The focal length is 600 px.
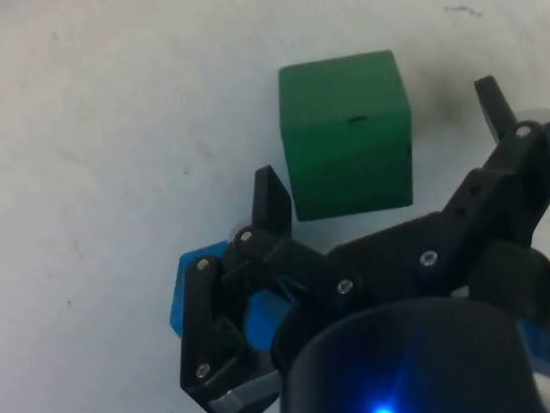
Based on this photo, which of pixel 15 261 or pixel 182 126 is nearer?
pixel 182 126

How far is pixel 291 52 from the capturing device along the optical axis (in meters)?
0.262

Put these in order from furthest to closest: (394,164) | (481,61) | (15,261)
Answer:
(15,261) → (481,61) → (394,164)

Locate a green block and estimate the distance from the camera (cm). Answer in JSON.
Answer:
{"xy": [345, 132], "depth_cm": 22.9}

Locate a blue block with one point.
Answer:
[179,298]

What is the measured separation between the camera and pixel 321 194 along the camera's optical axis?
24.8 cm

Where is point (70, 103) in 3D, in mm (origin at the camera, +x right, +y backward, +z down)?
(-92, -278, -46)

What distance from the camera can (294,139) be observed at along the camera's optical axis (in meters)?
0.230

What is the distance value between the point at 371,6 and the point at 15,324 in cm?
27.9

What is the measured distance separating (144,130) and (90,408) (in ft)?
0.799

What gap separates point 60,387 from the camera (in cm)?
41.8

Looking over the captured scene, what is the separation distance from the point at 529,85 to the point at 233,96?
13.4 cm

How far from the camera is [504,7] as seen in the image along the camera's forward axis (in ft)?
0.822

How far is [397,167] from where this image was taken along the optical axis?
24.0cm

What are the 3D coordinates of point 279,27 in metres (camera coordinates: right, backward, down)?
(0.002, -0.255, -0.074)

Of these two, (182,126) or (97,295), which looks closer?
(182,126)

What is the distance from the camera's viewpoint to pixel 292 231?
0.331m

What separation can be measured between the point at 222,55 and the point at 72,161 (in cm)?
9.3

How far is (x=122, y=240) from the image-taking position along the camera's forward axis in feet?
1.088
